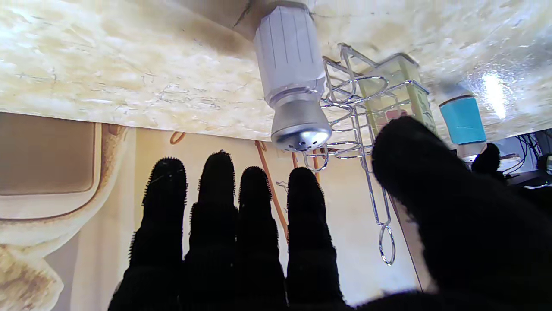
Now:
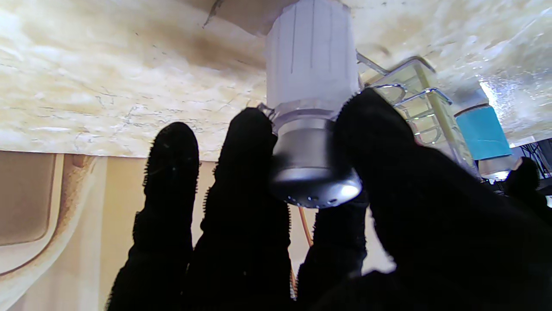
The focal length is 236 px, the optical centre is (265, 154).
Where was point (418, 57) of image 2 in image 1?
[402, 53]
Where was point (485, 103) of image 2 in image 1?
[468, 95]
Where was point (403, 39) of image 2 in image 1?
[389, 39]
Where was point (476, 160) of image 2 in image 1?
[455, 145]
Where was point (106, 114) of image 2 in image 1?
[145, 90]
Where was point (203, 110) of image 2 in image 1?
[223, 90]
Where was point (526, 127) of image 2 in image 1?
[512, 119]
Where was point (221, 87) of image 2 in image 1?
[240, 72]
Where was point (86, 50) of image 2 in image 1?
[143, 41]
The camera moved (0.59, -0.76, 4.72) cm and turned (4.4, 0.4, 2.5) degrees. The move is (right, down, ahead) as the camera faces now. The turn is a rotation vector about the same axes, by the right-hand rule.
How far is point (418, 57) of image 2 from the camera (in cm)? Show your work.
In image 1: (402, 53)
Lens distortion: small
Corrected for the turn = (402, 53) rotated by (-4.4, -0.4, -2.5) degrees = (392, 69)
Shift in x = 392 - 418 = -26 px
Pixels from centre = 392 - 265 = 127 px
Depth = (focal length × move right - pixels from centre × move ahead) / shift = (236 × 0.59 - 127 × 4.72) / (-26) = (139.24 - 599.44) / (-26) = -460.2 / (-26) = 17.7 cm
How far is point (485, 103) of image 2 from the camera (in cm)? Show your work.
In image 1: (468, 95)
Lens distortion: small
Corrected for the turn = (468, 95) rotated by (-4.4, -0.4, -2.5) degrees = (459, 106)
Shift in x = 459 - 485 = -26 px
Pixels from centre = 459 - 265 = 194 px
Depth = (focal length × move right - pixels from centre × move ahead) / shift = (236 × 0.59 - 194 × 4.72) / (-26) = (139.24 - 915.68) / (-26) = -776.44 / (-26) = 29.9 cm
